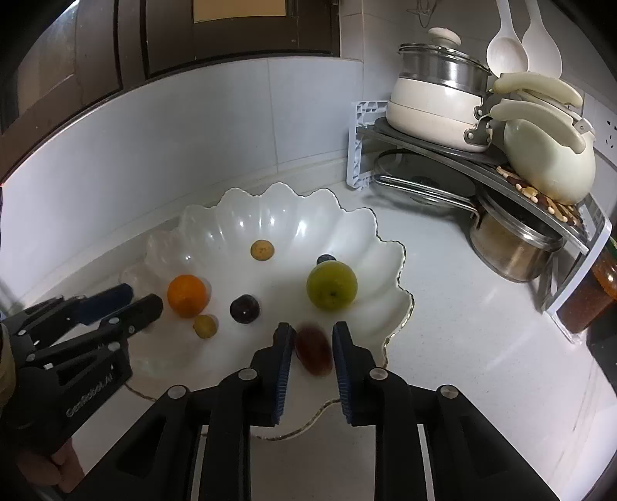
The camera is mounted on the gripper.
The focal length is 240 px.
- nearer item, pixel (461, 225) vs pixel (187, 394): Pixel (187, 394).
- farther from viewpoint pixel (473, 284) vs pixel (356, 377): Pixel (473, 284).
- range pixel (187, 394) to pixel (354, 320): 17 centimeters.
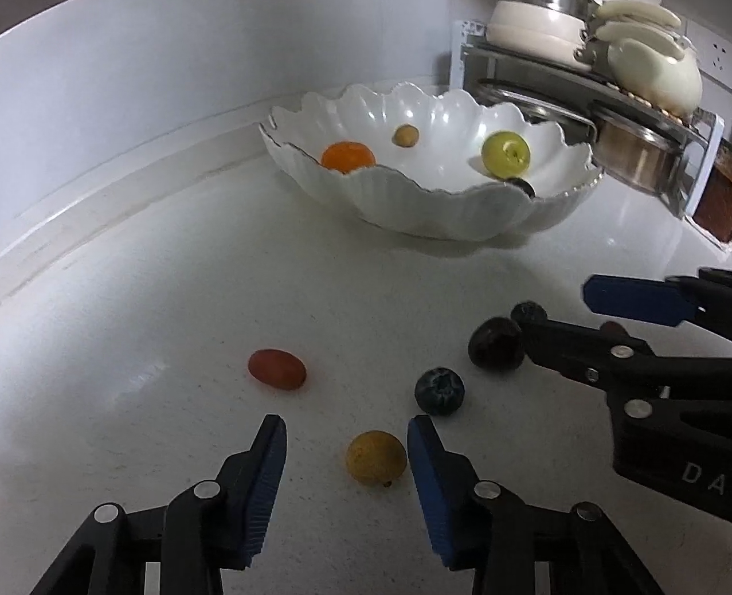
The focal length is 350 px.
- nearer item, pixel (398, 567) vs pixel (601, 468): Pixel (398, 567).
- farther from viewpoint pixel (65, 301) vs pixel (481, 431): Pixel (65, 301).
- range pixel (65, 301) to pixel (105, 472): 16 centimeters.
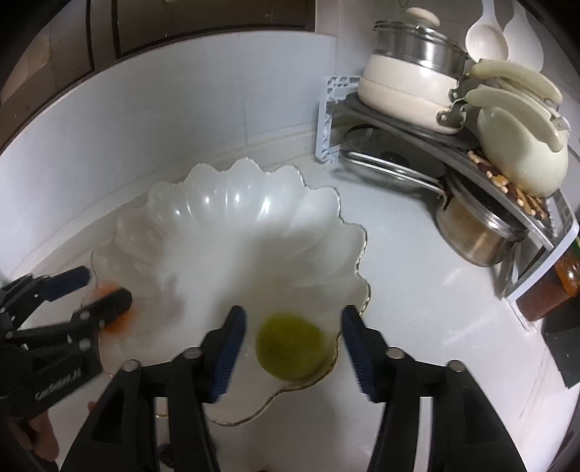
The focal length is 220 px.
- nearer item, pixel (383, 112) vs pixel (377, 352): Pixel (377, 352).
- farther from viewpoint pixel (240, 85) vs pixel (429, 316): Pixel (240, 85).
- range pixel (388, 227) to pixel (429, 316): 14 centimeters.
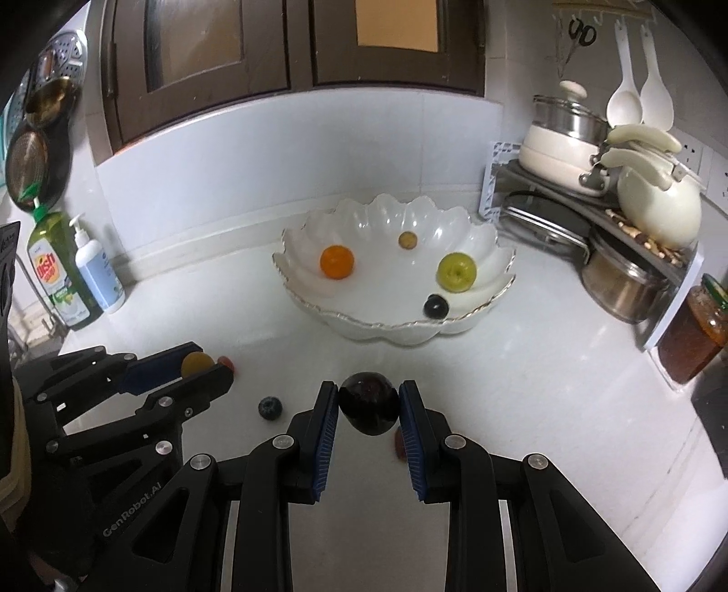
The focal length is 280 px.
- nearer item, pixel (381, 481) vs pixel (307, 126): Pixel (381, 481).
- farther from viewpoint pixel (584, 345) vs pixel (371, 77): Pixel (371, 77).
- range pixel (584, 345) to pixel (381, 481): 29 centimeters.
